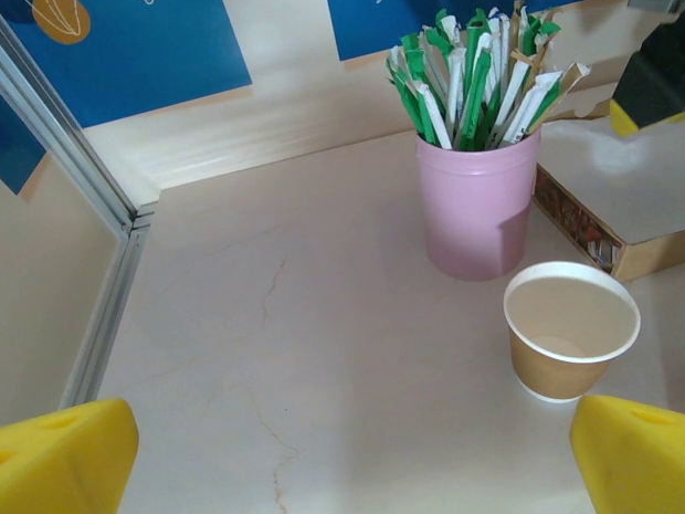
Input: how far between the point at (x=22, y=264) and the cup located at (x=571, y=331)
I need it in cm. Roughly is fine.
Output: 58
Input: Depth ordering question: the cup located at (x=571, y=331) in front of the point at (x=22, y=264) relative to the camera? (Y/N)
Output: Y
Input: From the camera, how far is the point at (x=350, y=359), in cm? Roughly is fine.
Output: 42
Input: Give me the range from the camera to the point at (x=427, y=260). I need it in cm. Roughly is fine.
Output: 48
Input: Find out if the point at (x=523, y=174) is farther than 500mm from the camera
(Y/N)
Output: N
